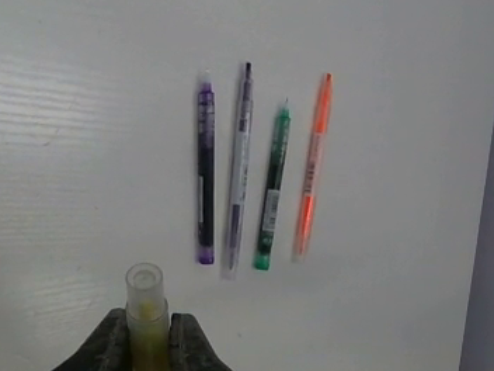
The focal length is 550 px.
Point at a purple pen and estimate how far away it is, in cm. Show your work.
Position in the image: (205, 177)
Opposite edges: (205, 80), (205, 264)
Span in the image = 264 - 80 = 184 px
Physical span ≈ 11.5 cm
Distance from the camera = focal length * physical span / span in the image = 550 * 11.5 / 184 = 34.4 cm
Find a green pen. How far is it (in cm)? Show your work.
Position in the image: (272, 190)
Opposite edges: (261, 268), (285, 103)
Span in the image = sqrt((285 - 261)^2 + (268 - 103)^2) = 167 px
Physical span ≈ 11.9 cm
Distance from the camera = focal length * physical span / span in the image = 550 * 11.9 / 167 = 39.2 cm
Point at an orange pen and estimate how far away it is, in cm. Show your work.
Position in the image: (312, 169)
Opposite edges: (298, 258), (328, 73)
Span in the image = sqrt((328 - 298)^2 + (258 - 73)^2) = 187 px
Physical span ≈ 14.1 cm
Distance from the camera = focal length * physical span / span in the image = 550 * 14.1 / 187 = 41.5 cm
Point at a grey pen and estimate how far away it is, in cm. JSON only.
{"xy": [240, 162], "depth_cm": 36.4}
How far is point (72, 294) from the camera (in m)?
0.306
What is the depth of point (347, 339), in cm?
49.5
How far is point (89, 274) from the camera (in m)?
0.312
